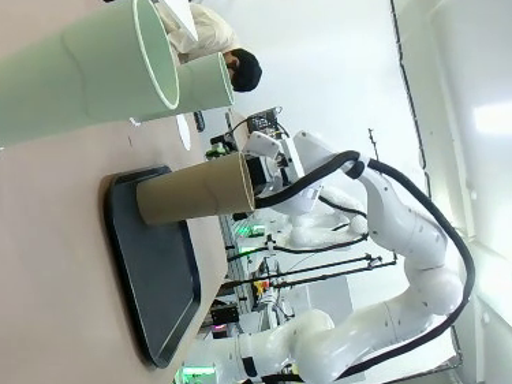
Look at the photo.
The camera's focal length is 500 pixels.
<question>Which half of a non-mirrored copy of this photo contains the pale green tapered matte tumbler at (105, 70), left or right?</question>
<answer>left</answer>
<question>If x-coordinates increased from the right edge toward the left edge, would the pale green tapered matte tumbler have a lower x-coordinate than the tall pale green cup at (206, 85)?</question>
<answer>no</answer>
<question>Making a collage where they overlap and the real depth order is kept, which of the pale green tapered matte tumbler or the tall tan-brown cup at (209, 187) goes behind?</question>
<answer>the tall tan-brown cup</answer>
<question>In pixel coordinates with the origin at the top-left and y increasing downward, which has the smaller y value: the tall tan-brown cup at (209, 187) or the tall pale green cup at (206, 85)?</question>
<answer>the tall pale green cup</answer>
